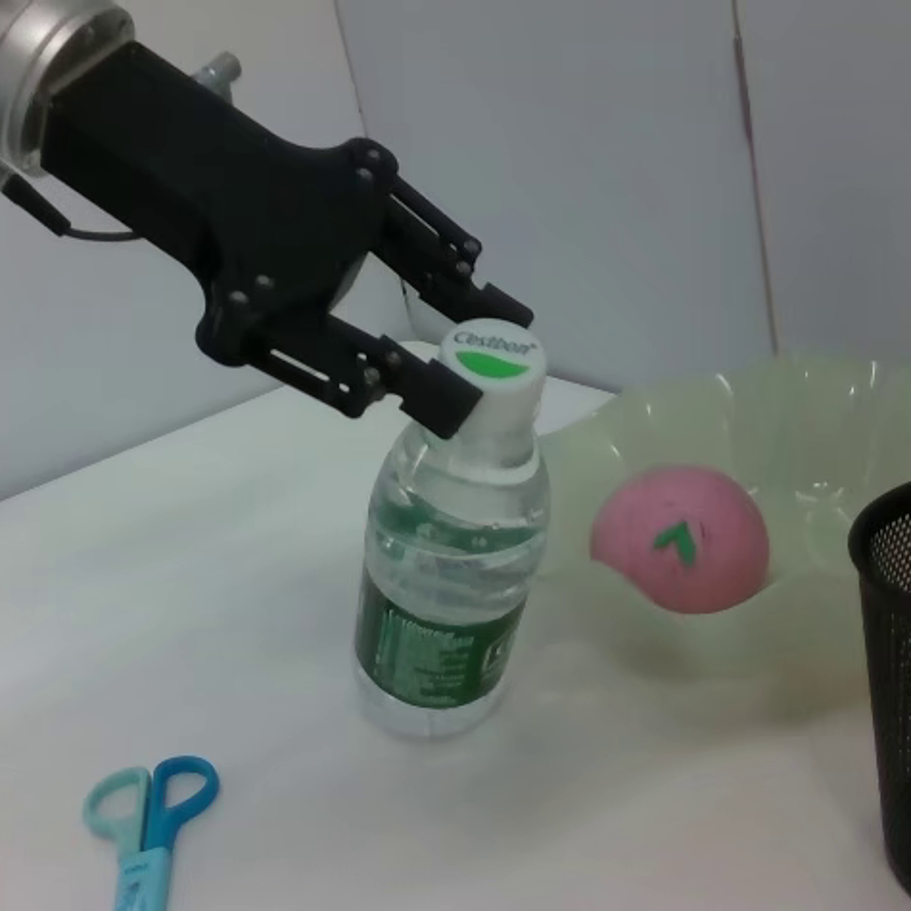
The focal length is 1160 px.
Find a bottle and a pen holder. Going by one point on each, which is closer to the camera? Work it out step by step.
Bottle: at (455, 545), depth ≈ 37.6 cm
Pen holder: at (888, 537), depth ≈ 32.7 cm
Compare the depths: 32.7 < 37.6
Answer: pen holder
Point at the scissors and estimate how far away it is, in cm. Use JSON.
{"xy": [144, 839], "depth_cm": 43.5}
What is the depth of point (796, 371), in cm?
54.1
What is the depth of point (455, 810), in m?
0.415
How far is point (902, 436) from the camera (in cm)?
50.4
